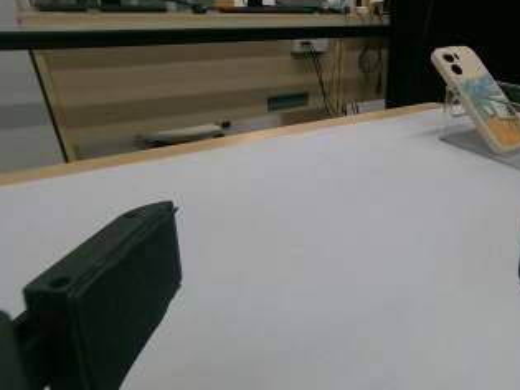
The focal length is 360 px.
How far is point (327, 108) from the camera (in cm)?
178.7
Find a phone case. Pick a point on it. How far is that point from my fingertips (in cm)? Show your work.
Where the fingertips would meet: at (341, 215), depth ≈ 11.4 cm
Phone case: at (471, 83), depth ≈ 47.6 cm
Ahead = object depth − fingertip depth = 47.6 − 11.4 = 36.2 cm
Right of the fingertips ≈ 20.4 cm
Down from the fingertips ≈ -15.2 cm
Distance = √(ahead² + right² + down²) = √(36.2² + 20.4² + (-15.2)²) = 44.2 cm
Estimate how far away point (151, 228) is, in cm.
7.4
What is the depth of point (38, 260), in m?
0.259
